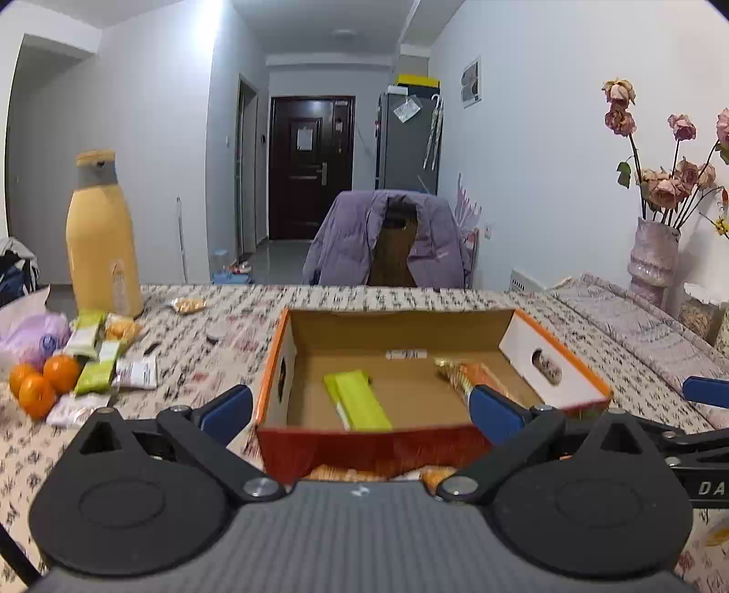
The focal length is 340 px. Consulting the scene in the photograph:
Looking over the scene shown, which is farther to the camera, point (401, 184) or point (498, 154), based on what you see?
point (401, 184)

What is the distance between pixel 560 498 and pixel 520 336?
437 mm

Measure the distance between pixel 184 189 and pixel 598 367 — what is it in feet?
9.413

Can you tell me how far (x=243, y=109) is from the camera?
3303 millimetres

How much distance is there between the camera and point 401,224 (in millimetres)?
1271

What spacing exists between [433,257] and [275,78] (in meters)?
4.227

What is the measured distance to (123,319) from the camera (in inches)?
18.44

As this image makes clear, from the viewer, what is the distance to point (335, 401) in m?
0.359

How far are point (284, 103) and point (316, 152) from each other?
0.874 m

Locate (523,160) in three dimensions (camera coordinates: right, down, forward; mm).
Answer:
(800, -712, 1452)

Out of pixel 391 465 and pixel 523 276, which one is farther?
pixel 523 276

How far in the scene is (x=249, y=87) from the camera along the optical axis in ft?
10.427

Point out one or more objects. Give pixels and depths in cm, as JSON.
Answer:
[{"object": "black-and-white patterned cloth", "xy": [219, 361], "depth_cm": 43.2}, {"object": "open orange-rimmed cardboard box", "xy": [365, 445], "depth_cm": 23.5}]

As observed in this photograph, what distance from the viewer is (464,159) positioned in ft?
7.410

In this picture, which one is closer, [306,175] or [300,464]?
[300,464]

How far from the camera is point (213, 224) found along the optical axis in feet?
8.916

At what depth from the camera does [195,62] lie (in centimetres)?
200.7

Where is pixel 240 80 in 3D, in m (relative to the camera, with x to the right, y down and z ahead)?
(-1.271, -2.336, 2.850)
